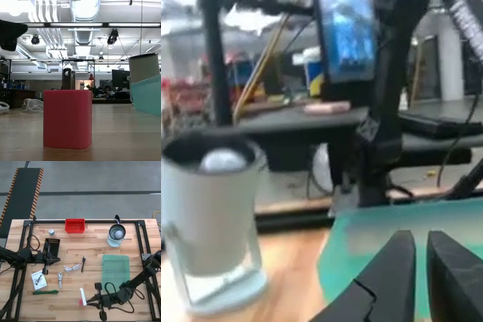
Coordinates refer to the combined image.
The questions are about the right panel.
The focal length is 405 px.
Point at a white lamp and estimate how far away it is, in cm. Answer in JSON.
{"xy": [212, 230], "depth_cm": 53.9}
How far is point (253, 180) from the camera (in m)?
0.557
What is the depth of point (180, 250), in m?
0.550
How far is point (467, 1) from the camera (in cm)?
49.4
